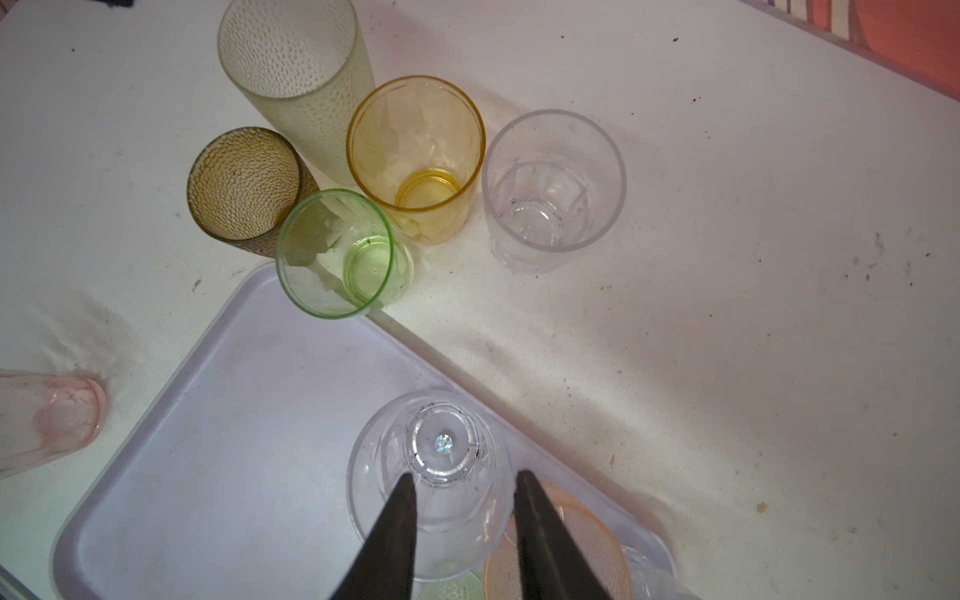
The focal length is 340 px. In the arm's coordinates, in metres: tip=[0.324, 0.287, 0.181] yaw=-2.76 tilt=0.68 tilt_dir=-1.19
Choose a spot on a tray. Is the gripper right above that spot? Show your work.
Tray: at (234, 440)
Spot straight below the gripper: (465, 420)
Offset right in the image: about -0.177 m
Offset up in the image: about -0.017 m
Image right, in the arm's axes = (cos(yaw), sin(yaw)) = (cos(-2.76), sin(-2.76)) = (-0.928, -0.372)
Image up, in the arm's axes = (-sin(yaw), cos(yaw)) = (0.372, -0.928)
Move = offset right * image right + offset up * image up = -0.177 * (-0.928, -0.372) + (-0.017) * (0.372, -0.928) = (0.158, 0.082) m
Target = tip + move = (0.324, 0.287) + (0.158, 0.082) = (0.482, 0.369) m
Length of the move = sqrt(0.158^2 + 0.082^2) = 0.178 m
Lined up (within 0.02 m)? 0.178 >= 0.02, so no
